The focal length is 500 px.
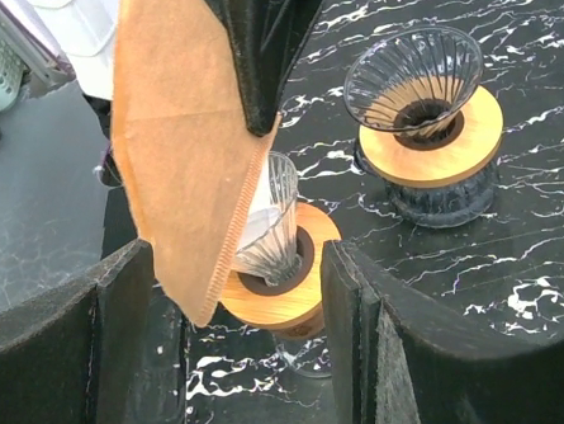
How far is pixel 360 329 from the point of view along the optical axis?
100 millimetres

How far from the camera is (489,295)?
44.9 centimetres

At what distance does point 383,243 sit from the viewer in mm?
511

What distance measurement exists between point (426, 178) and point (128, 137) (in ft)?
0.958

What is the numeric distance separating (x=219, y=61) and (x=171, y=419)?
1.271 feet

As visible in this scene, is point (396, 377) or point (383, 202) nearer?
point (396, 377)

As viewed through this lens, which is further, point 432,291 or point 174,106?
point 432,291

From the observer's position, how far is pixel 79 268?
62.6 cm

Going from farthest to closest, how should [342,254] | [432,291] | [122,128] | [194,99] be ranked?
[432,291], [194,99], [122,128], [342,254]

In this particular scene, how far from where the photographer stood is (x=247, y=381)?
476 millimetres

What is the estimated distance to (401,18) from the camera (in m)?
0.691

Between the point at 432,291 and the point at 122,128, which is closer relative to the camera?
the point at 122,128

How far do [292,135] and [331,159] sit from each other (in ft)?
0.237

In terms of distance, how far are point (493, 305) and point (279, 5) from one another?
1.110ft

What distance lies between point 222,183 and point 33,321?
0.134 meters

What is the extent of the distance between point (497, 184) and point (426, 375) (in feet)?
1.543

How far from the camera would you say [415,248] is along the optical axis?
0.497m

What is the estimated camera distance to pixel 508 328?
0.430 m

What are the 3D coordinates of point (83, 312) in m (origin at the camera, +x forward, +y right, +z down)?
(0.088, -0.035, 0.018)

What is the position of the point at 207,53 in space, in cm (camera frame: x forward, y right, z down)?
(19.8, -3.0, -6.4)

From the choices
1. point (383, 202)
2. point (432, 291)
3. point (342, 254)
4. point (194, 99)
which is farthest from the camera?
point (383, 202)

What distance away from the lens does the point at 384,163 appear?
43.1 centimetres

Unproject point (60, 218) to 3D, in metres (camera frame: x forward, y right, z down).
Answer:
(0.692, -0.314, 0.010)
